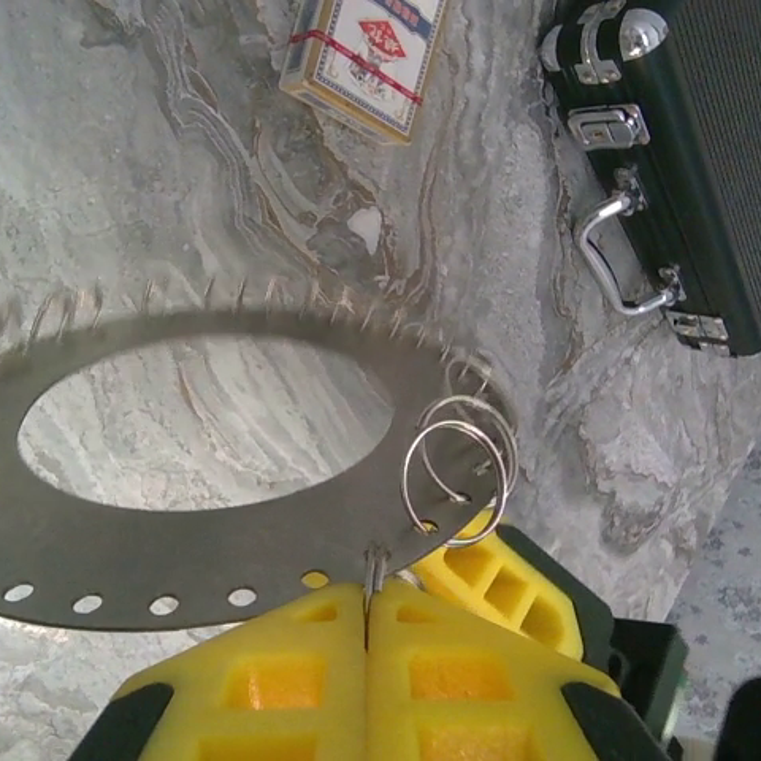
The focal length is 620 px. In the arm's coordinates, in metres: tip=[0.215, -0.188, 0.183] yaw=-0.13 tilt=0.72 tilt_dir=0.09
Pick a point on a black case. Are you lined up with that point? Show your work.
Black case: at (709, 107)
Spot straight below the gripper: (45, 375)
Gap right in the image ≈ 0.323 m
Gap up in the image ≈ 0.102 m
Image right, in the arm's axes = (cos(yaw), sin(yaw)) = (cos(-0.13), sin(-0.13)) = (0.992, -0.130)
Image up, in the arm's axes = (-sin(yaw), cos(yaw)) = (0.130, 0.992)
Move = gap right × image right + gap up × image up = 0.323 × (0.992, -0.130) + 0.102 × (0.130, 0.992) = (0.334, 0.059) m
Target = tip + move = (0.215, -0.188) + (0.334, 0.059) = (0.549, -0.129) m
Length of the move = √(0.334² + 0.059²) = 0.339 m
Lined up (within 0.02 m)? 0.339 ≥ 0.02, so no
